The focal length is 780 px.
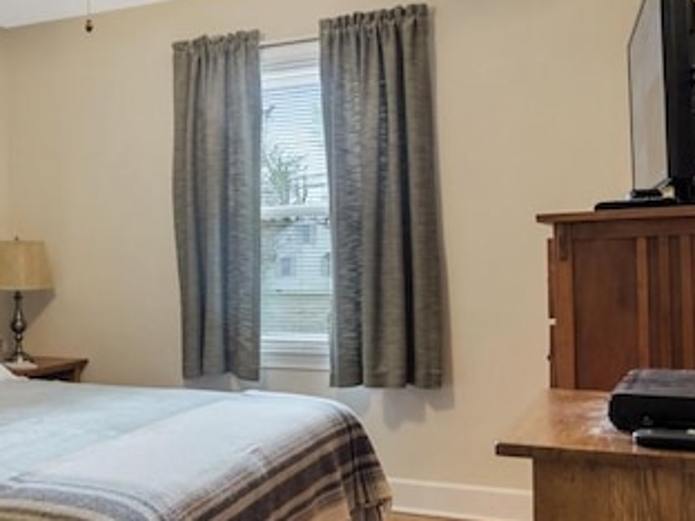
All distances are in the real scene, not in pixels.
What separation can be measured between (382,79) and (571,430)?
270 cm

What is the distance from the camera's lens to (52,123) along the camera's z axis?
4357 mm

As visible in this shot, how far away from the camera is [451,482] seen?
11.9 ft

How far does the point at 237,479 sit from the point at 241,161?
6.93 ft

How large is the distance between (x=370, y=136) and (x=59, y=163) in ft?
6.27

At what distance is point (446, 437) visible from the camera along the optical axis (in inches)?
143

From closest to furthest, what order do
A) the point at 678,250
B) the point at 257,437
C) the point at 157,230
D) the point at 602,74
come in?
the point at 678,250 → the point at 257,437 → the point at 602,74 → the point at 157,230

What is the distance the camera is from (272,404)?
2.76m

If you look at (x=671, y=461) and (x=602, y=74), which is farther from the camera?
(x=602, y=74)

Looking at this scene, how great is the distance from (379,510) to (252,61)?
7.34 ft

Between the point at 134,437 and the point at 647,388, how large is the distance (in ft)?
4.88

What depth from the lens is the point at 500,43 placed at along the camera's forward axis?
3544 millimetres

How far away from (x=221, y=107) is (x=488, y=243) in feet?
4.87

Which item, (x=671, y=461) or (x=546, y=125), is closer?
(x=671, y=461)

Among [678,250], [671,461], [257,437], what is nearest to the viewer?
[671,461]

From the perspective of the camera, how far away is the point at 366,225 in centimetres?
362

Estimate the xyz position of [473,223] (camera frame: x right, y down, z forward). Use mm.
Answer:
(563, -171, 3594)

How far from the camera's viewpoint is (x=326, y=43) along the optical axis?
12.2ft

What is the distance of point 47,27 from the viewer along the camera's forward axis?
171 inches

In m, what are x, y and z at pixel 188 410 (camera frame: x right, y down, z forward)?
(-0.55, 0.51, 2.63)

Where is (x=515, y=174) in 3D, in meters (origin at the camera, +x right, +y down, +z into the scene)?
(0.74, -0.39, 3.53)

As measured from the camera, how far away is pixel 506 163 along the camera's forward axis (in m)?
3.54
